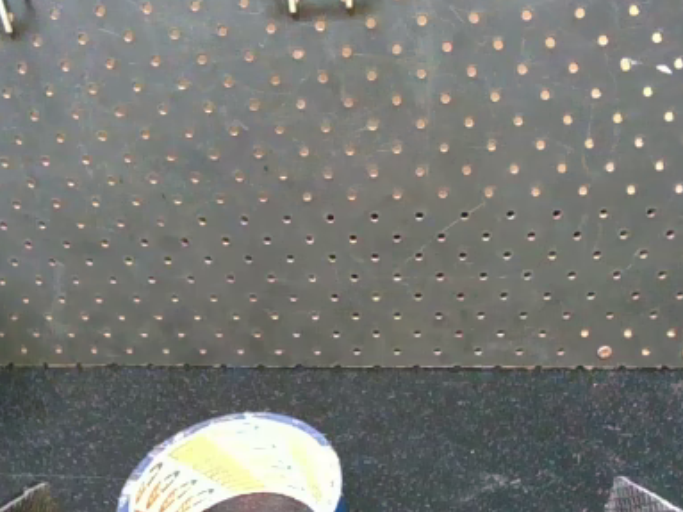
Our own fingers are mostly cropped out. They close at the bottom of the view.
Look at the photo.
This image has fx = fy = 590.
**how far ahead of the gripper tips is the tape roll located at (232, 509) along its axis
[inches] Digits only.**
5.4

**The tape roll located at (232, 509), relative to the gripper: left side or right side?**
left

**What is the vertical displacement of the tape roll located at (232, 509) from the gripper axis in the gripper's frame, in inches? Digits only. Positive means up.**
-6.0

